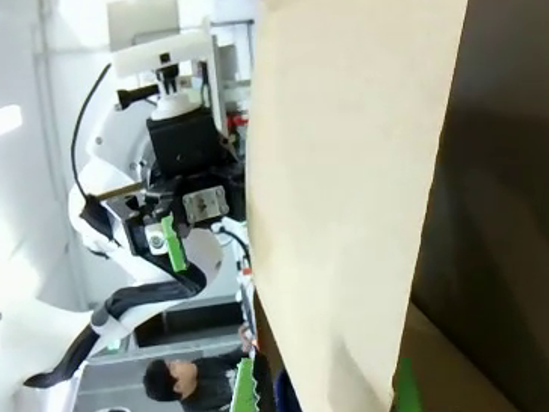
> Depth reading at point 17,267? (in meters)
About 3.80 m.
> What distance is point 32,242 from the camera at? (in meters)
The depth is 4.25 m.
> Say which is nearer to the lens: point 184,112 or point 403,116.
Point 403,116 is nearer.
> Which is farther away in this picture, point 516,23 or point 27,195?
point 27,195
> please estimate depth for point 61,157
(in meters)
Somewhere near 5.30 m.
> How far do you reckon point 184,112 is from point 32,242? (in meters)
Around 4.30 m, point to point.
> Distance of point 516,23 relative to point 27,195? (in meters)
They're about 4.65 m apart.
